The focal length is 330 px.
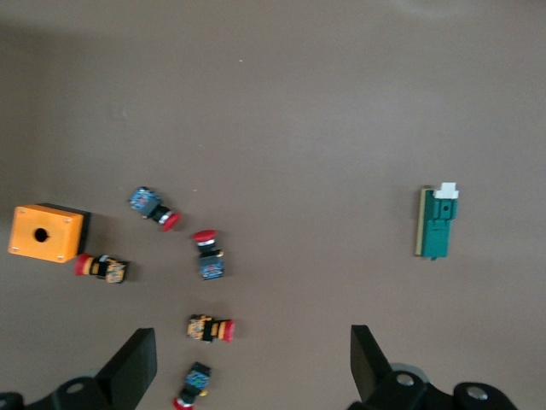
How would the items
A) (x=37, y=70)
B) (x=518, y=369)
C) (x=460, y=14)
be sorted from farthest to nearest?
(x=518, y=369) → (x=460, y=14) → (x=37, y=70)

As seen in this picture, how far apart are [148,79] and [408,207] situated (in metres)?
0.491

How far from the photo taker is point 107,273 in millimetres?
534

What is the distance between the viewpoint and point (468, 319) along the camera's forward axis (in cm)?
62.9

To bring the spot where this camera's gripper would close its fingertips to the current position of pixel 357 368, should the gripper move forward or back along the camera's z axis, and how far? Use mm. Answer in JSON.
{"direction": "back", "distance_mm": 29}

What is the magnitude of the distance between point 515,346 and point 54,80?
95.7 centimetres

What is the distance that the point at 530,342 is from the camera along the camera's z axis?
647 mm

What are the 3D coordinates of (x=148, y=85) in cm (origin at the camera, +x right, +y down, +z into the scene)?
(-20.4, -19.8, 53.0)

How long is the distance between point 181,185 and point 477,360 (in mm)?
652

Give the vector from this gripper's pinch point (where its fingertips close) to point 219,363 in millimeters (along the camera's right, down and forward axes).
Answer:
(-91, 218, 433)

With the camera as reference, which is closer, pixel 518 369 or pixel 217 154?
pixel 217 154

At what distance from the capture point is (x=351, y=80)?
556 millimetres

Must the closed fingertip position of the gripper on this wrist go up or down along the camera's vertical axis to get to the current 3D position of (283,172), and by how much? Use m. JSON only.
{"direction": "up", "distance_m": 0.124}

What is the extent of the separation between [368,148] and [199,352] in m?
0.470

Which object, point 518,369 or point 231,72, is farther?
point 518,369

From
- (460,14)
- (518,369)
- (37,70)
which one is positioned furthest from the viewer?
(518,369)

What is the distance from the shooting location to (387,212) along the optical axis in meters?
0.589

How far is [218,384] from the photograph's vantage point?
0.602 meters

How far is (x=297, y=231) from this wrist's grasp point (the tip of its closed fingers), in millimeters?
419

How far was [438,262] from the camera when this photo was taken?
0.610 metres

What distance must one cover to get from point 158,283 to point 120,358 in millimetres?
477

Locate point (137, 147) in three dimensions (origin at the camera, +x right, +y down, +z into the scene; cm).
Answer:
(-22.6, -10.0, 54.0)

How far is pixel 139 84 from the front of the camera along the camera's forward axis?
528 millimetres

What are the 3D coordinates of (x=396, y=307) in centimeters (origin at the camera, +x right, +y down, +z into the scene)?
(22.5, 18.5, 61.3)

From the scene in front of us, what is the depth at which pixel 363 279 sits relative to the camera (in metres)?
0.601

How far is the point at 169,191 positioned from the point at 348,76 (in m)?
0.358

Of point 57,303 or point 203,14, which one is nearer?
point 203,14
